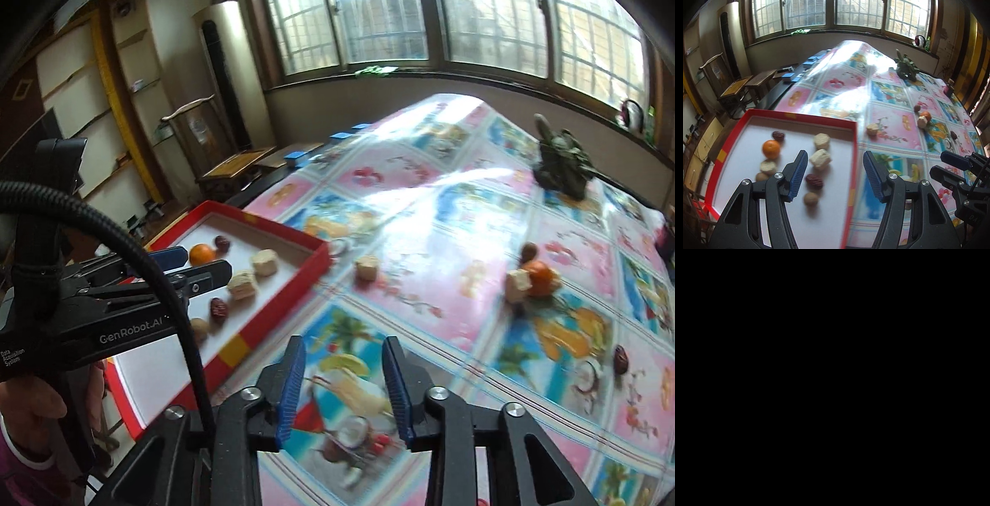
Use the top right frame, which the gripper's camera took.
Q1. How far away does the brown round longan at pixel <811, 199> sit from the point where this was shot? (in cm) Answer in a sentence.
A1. Relative to the camera, the brown round longan at pixel <811, 199> sits at a depth of 13.2 centimetres.

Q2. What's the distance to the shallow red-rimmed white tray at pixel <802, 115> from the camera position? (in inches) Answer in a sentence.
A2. The range from the camera to the shallow red-rimmed white tray at pixel <802, 115> is 9.1 inches.

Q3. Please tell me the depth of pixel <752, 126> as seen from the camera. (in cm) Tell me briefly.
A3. Measured from the camera, pixel <752, 126> is 23.4 centimetres away.

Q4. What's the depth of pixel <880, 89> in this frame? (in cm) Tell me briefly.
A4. The camera is separated from pixel <880, 89> by 35.6 centimetres.

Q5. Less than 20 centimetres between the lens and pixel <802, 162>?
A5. yes

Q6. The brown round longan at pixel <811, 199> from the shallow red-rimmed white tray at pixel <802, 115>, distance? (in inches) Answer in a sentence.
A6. The segment joining the brown round longan at pixel <811, 199> and the shallow red-rimmed white tray at pixel <802, 115> has a length of 6.1 inches.

